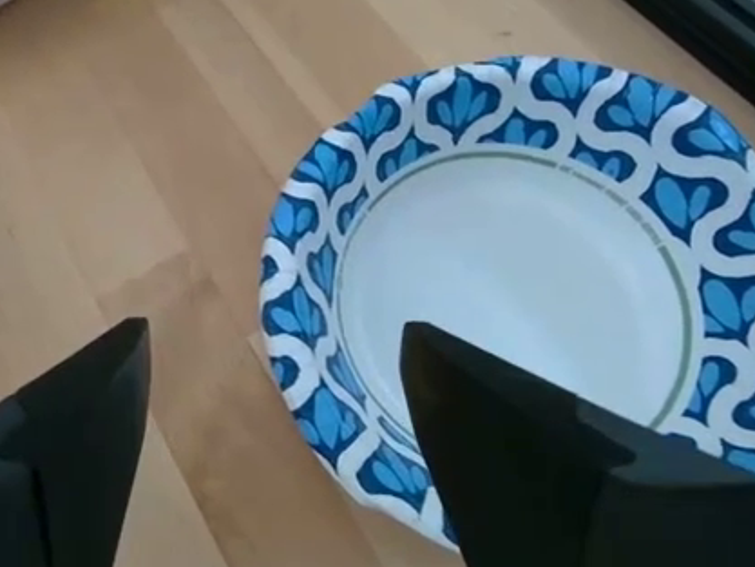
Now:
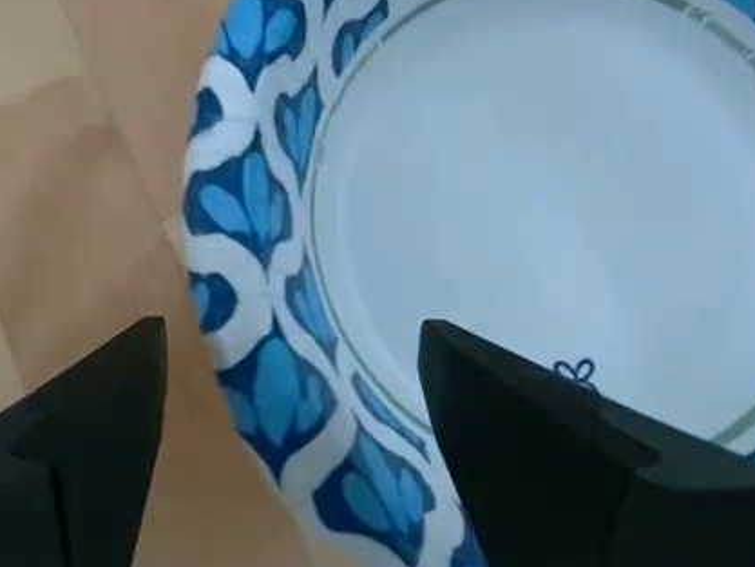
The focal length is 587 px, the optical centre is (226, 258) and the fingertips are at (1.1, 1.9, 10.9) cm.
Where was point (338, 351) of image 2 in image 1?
[367, 402]
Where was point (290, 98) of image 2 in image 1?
[315, 254]
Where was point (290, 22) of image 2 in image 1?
[309, 213]
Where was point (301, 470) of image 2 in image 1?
[347, 461]
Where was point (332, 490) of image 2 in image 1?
[367, 470]
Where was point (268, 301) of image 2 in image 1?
[316, 368]
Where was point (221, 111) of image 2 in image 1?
[277, 267]
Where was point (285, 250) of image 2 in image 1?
[324, 342]
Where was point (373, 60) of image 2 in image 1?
[364, 223]
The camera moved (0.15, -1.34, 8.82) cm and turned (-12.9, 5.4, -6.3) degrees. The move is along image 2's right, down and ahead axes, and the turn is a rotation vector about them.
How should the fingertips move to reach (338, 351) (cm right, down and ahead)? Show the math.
In image 1: (367, 402)
Lens distortion: small
With the camera's turn undone = (367, 402) rotated by (12.9, -5.4, 6.3) degrees = (297, 277)
Parallax in y = 277 − 351 = -74 px
Pixels from centre = 277 − 258 = 19 px
Depth = (focal length × move down − pixels from centre × move ahead) / parallax = (587 × (-1.34) − 19 × 8.82) / (-74) = (-786.58 − 167.58) / (-74) = -954.16 / (-74) = 12.9 cm
Right of the camera = (x − centre x) × depth / focal length = (338 − 226) × 12.9 / 587 = 2.5 cm
Down from the camera = (y − centre y) × depth / focal length = (351 − 258) × 12.9 / 587 = 2.0 cm
Offset = (right, down, depth) − fingertips = (2.5, 2.0, 12.9) − (1.1, 1.9, 10.9) = (1.4, 0.1, 2.0) cm
Between the fingers? no
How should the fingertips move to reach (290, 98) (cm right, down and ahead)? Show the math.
In image 1: (315, 254)
Lens distortion: small
With the camera's turn undone = (315, 254) rotated by (12.9, -5.4, 6.3) degrees = (268, 127)
Parallax in y = 127 − 98 = 29 px
Pixels from centre = 127 − 258 = -131 px
Depth = (focal length × move down − pixels from centre × move ahead) / parallax = (587 × (-1.34) − (-131) × 8.82) / 29 = (-786.58 − (-1155.42)) / 29 = 368.84 / 29 = 12.7 cm
Right of the camera = (x − centre x) × depth / focal length = (290 − 226) × 12.7 / 587 = 1.4 cm
Down from the camera = (y − centre y) × depth / focal length = (98 − 258) × 12.7 / 587 = -3.5 cm
Offset = (right, down, depth) − fingertips = (1.4, -3.5, 12.7) − (1.1, 1.9, 10.9) = (0.3, -5.4, 1.8) cm
Between the fingers? no
